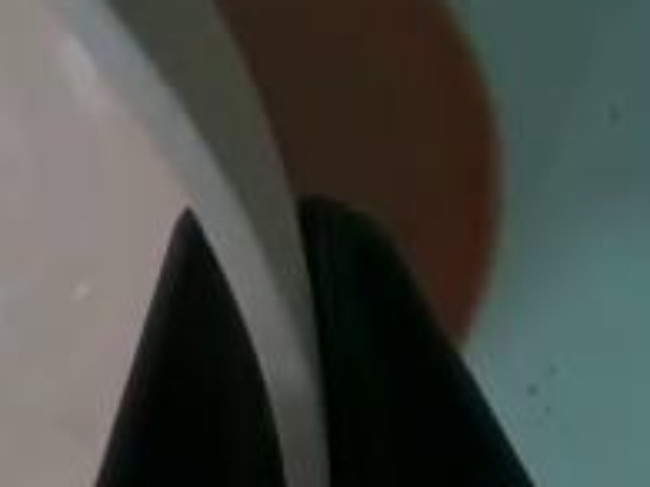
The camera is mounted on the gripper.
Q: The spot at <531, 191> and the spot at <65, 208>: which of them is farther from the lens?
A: spot at <531, 191>
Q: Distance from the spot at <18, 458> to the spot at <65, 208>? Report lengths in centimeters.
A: 3.8
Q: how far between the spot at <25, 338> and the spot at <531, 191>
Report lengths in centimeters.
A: 10.9
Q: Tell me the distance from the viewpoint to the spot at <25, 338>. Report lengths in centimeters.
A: 14.7
